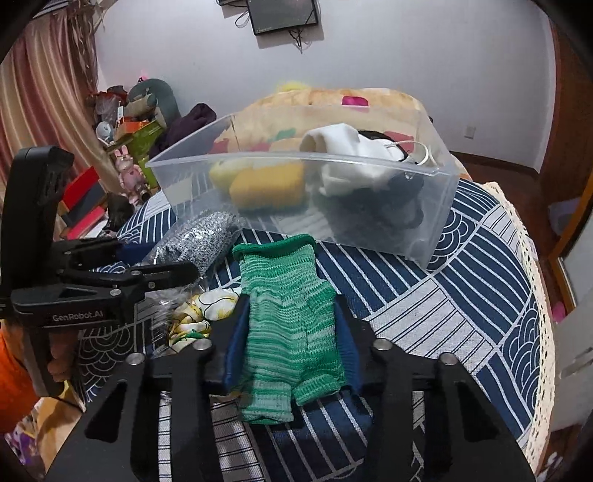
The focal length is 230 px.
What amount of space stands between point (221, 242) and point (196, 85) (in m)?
1.720

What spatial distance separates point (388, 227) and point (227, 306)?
4.49 inches

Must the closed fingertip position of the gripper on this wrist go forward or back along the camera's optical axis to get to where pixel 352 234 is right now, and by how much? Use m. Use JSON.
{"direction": "forward", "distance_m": 0.029}

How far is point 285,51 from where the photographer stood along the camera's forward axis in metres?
1.050

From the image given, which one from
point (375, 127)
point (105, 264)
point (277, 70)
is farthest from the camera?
point (277, 70)

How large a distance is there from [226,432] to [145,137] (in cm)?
174.3

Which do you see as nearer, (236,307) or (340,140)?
(236,307)

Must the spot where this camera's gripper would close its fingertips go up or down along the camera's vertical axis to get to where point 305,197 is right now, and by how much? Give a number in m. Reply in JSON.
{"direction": "up", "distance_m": 0.068}

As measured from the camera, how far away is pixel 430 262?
147 mm

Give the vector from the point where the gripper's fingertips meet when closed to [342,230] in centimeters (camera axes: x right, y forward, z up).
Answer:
(3.6, 3.0, 4.7)

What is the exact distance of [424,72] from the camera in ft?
3.079

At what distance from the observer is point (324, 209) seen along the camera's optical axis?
151 mm

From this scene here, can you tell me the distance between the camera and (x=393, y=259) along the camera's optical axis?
15.4cm

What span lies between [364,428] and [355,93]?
0.835 meters

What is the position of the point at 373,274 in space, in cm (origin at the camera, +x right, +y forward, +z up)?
(5.7, 14.9, -2.0)

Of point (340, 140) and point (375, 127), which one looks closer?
point (340, 140)

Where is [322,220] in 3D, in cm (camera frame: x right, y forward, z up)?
(2.3, 15.8, 1.8)

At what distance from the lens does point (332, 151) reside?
132mm

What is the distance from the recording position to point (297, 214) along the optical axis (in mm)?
164

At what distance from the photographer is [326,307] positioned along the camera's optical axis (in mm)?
112

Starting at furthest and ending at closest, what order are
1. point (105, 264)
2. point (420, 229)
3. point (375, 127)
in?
point (375, 127)
point (105, 264)
point (420, 229)

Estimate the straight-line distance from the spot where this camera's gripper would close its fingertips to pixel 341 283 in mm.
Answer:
41

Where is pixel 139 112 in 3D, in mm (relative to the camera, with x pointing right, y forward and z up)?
(-1157, 1253, 1030)

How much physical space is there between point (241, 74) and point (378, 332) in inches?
65.27

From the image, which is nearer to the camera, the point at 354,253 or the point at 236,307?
the point at 236,307

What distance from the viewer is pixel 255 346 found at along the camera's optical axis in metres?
0.093

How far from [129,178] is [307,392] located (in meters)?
1.205
